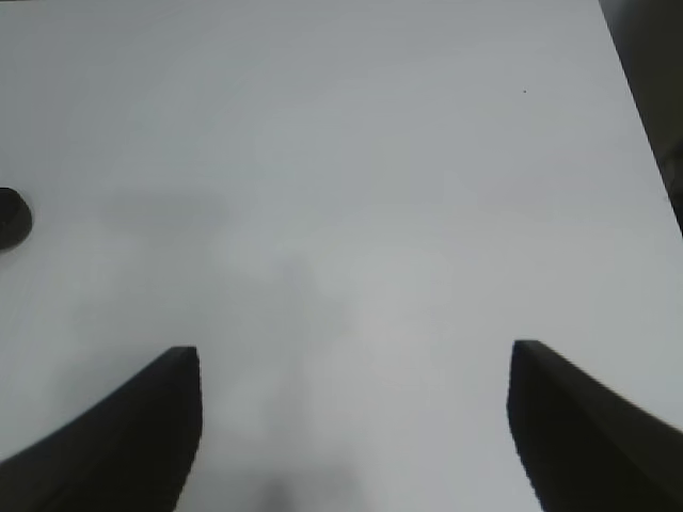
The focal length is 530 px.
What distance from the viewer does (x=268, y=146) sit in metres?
0.435

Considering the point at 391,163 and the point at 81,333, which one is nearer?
the point at 81,333

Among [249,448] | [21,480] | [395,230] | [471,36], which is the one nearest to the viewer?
[21,480]

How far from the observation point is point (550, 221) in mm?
400

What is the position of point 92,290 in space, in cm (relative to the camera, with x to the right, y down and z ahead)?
(-17.0, 3.6, 36.8)

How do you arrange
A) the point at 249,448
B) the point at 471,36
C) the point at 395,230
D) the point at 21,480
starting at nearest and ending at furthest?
the point at 21,480, the point at 249,448, the point at 395,230, the point at 471,36

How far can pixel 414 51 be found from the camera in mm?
494

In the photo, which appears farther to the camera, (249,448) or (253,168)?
(253,168)

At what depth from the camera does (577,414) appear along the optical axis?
0.089m

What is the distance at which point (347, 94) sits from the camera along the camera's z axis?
0.466 m

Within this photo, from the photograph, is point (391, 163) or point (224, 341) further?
point (391, 163)

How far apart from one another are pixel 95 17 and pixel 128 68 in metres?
0.083

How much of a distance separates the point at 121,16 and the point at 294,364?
385 millimetres

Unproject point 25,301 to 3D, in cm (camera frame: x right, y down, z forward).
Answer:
(-21.3, 4.3, 36.3)

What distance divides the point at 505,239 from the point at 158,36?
363 millimetres

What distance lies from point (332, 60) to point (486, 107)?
144 millimetres

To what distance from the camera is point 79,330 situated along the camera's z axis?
353 millimetres

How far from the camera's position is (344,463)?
0.312 m

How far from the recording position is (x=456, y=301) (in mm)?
366

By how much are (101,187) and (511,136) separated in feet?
1.079

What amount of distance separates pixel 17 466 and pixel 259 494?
0.843ft

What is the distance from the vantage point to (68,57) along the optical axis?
1.595 ft

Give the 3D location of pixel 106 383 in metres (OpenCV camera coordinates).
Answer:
(-0.147, 0.091, 0.335)
